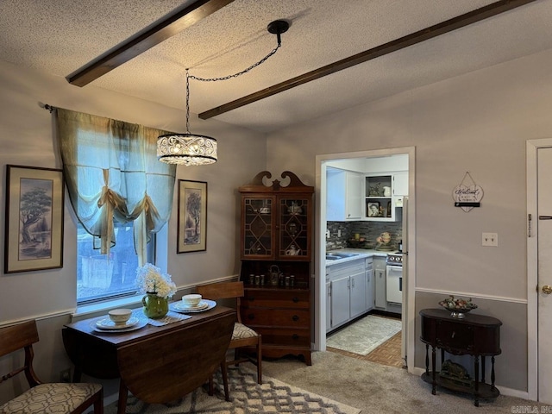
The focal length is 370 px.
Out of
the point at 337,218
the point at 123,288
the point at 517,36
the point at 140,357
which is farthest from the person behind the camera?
the point at 337,218

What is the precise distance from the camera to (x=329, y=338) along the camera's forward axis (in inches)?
168

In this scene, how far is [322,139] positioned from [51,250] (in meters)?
2.63

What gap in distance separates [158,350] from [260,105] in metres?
2.21

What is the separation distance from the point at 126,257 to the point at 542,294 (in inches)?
130

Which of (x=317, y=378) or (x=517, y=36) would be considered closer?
(x=517, y=36)

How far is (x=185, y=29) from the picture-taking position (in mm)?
2080

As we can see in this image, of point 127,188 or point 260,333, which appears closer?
point 127,188

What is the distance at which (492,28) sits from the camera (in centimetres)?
243

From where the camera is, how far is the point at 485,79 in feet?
10.0

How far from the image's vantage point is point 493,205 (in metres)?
3.00

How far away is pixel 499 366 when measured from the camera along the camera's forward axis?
2.95 meters

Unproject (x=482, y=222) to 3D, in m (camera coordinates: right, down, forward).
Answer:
(1.70, 0.13, 3.04)

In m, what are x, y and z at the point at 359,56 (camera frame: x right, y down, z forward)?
(0.59, -1.06, 2.60)

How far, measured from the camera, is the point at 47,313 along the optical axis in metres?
2.39

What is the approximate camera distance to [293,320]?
3.55 m

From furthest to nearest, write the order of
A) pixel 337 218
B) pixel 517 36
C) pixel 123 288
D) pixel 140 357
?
pixel 337 218 → pixel 123 288 → pixel 517 36 → pixel 140 357

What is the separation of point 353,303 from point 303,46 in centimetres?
337

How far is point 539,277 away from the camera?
283 centimetres

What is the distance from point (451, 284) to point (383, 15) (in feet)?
7.30

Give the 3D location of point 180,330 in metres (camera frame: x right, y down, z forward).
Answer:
(-0.62, 0.81, 2.41)

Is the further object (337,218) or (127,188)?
(337,218)

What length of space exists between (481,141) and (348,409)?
2.35 meters
